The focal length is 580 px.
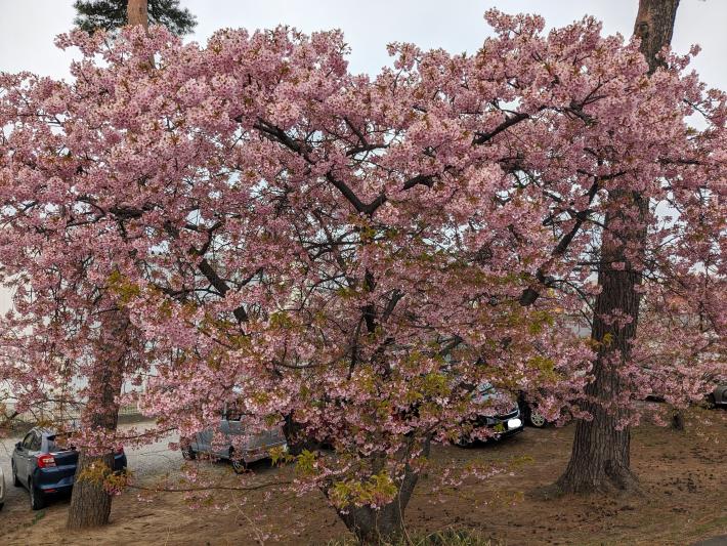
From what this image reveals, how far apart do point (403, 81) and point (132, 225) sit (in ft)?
10.2

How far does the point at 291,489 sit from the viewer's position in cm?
534

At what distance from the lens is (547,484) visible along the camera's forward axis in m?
9.34

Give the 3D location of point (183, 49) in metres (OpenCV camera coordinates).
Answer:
(-1.62, -2.01, 5.24)

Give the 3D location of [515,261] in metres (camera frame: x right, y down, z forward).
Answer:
(1.66, -0.12, 6.35)

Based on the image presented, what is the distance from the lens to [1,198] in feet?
17.7

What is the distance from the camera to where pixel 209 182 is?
21.2 ft

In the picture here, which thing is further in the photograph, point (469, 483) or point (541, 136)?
point (469, 483)

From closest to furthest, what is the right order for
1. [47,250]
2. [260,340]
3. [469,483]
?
[260,340] → [47,250] → [469,483]

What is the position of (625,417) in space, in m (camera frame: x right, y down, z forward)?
(3.74, 2.06, 8.30)

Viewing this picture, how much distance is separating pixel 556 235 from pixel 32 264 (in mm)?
6125

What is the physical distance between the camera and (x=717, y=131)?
7.03 metres

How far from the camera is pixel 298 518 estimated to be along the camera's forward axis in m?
8.81

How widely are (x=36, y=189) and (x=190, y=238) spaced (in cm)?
149

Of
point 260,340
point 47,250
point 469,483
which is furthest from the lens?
point 469,483

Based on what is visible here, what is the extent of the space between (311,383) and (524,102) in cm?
325

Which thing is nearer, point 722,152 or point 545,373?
point 545,373

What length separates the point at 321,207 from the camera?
716 centimetres

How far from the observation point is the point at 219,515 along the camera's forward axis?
9.61m

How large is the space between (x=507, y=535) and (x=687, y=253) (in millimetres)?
4272

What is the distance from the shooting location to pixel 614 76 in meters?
5.13

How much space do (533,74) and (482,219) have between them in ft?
4.78

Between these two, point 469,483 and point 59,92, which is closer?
point 59,92
